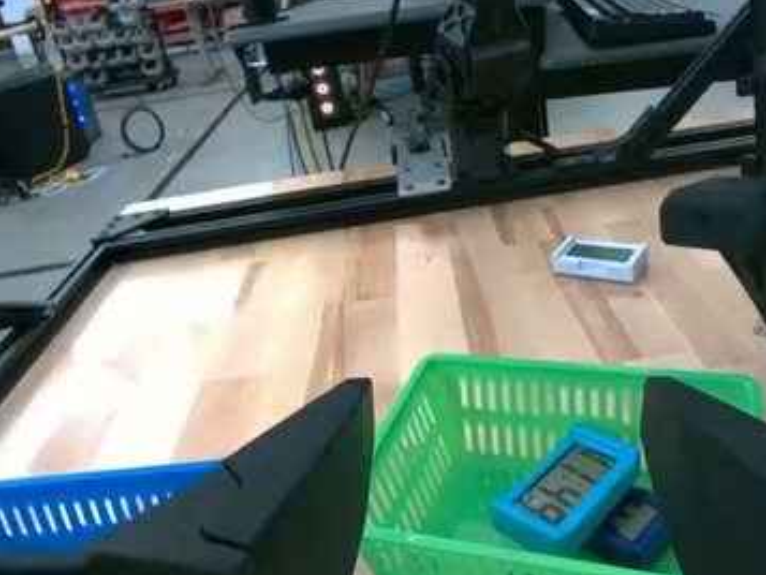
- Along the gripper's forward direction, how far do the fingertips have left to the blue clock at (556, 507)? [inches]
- 5.2 in.
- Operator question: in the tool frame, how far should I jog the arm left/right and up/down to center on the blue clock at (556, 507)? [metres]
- Right: 0.032 m; down: 0.124 m.
